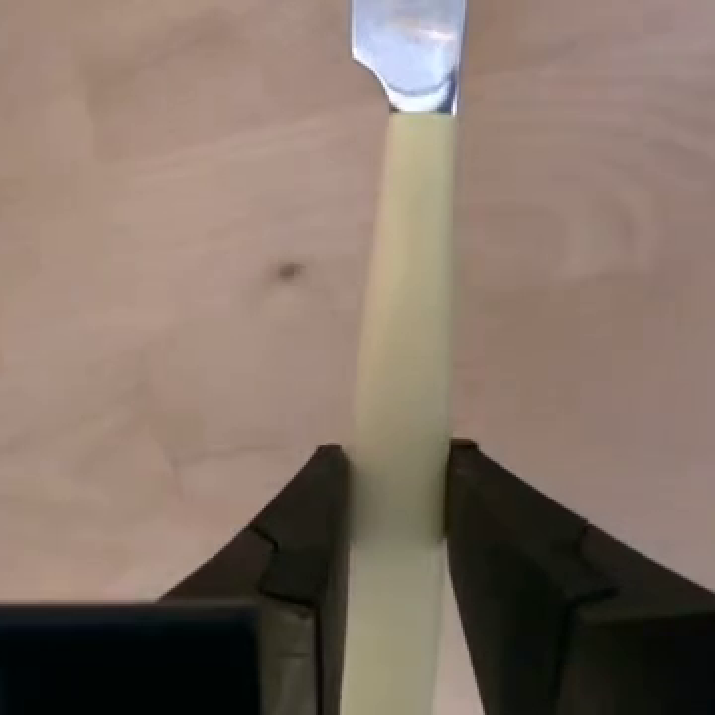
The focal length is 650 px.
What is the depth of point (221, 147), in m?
0.153
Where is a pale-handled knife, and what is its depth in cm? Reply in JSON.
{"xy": [408, 30], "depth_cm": 9.7}
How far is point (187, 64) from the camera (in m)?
0.149
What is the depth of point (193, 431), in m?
0.179
